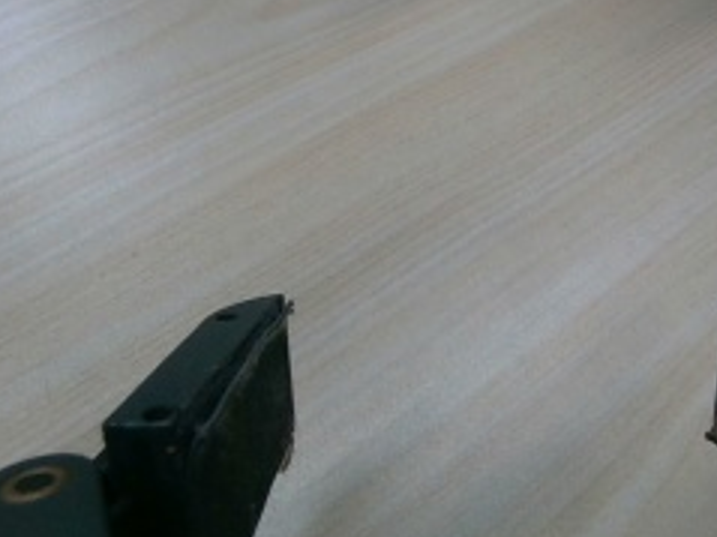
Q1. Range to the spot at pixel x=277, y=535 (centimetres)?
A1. 11.9 centimetres

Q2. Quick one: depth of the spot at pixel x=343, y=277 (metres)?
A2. 0.150 metres

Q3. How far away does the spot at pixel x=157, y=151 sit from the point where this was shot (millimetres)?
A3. 177 millimetres

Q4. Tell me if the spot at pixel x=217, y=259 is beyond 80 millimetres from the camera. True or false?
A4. true

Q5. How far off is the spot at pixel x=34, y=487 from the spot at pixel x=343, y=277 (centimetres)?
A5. 8.7 centimetres

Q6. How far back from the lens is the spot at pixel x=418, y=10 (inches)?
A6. 8.0 inches

